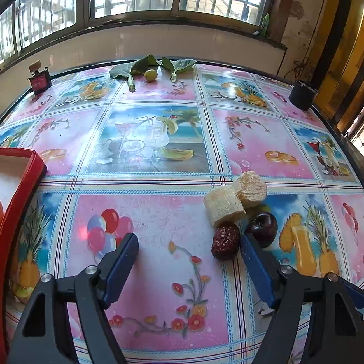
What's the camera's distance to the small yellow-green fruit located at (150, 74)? 26.0 cm.
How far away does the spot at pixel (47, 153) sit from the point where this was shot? 15.9 cm.
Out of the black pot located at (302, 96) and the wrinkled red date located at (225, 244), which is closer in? The wrinkled red date.
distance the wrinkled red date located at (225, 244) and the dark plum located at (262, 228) 2.9 cm.
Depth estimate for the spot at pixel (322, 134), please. 24.3 cm.
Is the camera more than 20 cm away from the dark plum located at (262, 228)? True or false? False.
